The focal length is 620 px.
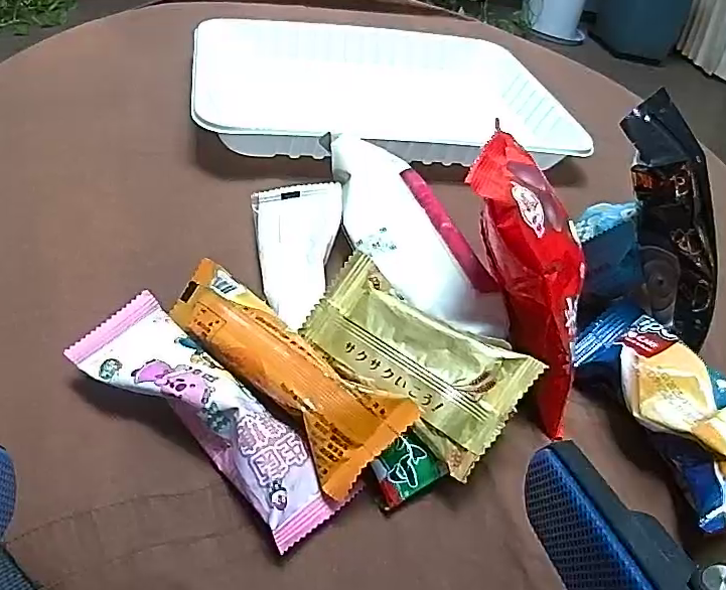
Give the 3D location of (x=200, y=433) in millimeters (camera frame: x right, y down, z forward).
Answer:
(-64, 57, 241)

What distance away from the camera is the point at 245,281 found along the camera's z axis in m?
0.321

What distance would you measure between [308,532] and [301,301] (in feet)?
0.360

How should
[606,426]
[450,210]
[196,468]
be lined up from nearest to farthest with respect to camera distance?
1. [196,468]
2. [606,426]
3. [450,210]

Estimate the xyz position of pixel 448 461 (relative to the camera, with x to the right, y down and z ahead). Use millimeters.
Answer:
(34, 65, 235)

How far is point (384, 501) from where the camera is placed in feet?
0.781

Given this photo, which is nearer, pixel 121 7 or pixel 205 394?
pixel 205 394

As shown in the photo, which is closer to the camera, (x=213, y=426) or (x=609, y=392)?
(x=213, y=426)

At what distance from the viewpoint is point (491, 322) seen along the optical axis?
26.4 cm

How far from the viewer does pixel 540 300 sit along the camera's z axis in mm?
243

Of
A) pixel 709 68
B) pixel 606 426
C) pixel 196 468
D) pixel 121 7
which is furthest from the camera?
pixel 709 68

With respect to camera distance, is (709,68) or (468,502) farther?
(709,68)

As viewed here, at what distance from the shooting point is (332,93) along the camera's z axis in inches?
19.84

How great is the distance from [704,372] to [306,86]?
1.266 ft

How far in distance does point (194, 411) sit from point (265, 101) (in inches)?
11.73

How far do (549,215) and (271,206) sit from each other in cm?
16.1

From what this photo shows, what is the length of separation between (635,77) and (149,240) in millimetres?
2244

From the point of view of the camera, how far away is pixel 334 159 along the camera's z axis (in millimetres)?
351

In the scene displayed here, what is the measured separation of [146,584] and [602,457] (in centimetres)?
20.7

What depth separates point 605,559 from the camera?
82mm

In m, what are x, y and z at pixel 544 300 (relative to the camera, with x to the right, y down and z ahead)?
(0.073, 0.003, 0.242)

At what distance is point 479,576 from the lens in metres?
0.230

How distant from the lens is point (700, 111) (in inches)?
79.65
